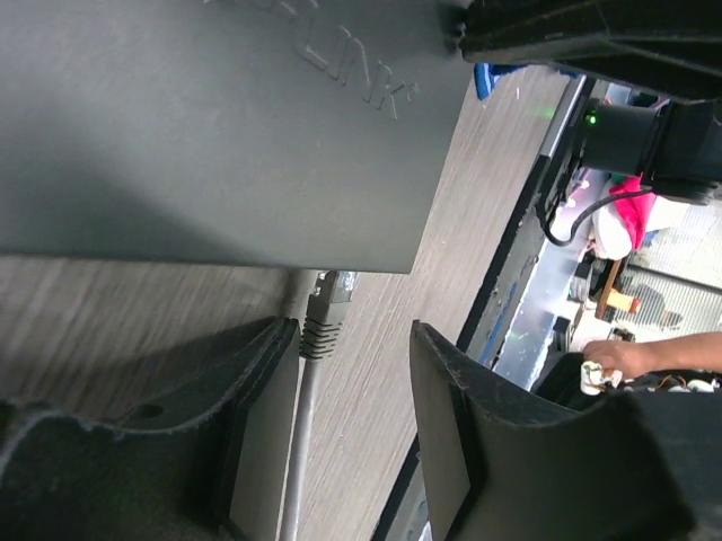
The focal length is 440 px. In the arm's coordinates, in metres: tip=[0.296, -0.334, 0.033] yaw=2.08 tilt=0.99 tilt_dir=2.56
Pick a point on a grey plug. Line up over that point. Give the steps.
Grey plug: at (322, 319)
Where the gripper would land: (340, 322)
Offset right in the image ≈ -0.009 m
Offset up in the image ≈ 0.005 m
Image right, in the arm's axes = (cos(yaw), sin(yaw)) = (cos(2.08), sin(2.08)) = (-0.487, 0.873)
Image up, in the arm's axes = (-sin(yaw), cos(yaw)) = (-0.873, -0.487)
Move = offset right × image right + offset up × image up = -0.009 × (-0.487, 0.873) + 0.005 × (-0.873, -0.487) = (0.000, -0.010) m
Target = tip + move = (0.296, -0.334) + (0.000, -0.010) = (0.296, -0.344) m
Distance to move = √(0.000² + (-0.010)²) = 0.010 m
Already lined up (within 0.02 m)? 0.010 < 0.02, so yes
